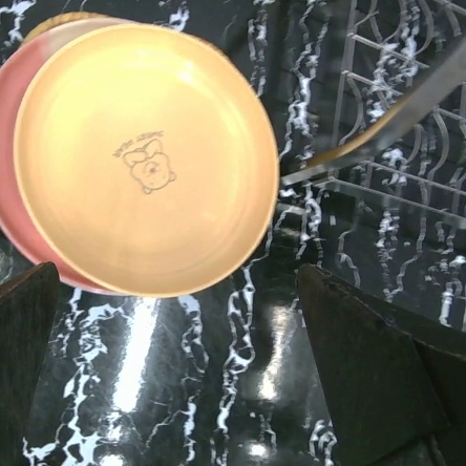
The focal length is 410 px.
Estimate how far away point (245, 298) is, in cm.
40.0
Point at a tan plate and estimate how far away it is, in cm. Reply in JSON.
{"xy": [146, 161], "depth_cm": 31.6}
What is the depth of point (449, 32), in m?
0.508
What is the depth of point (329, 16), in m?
0.455
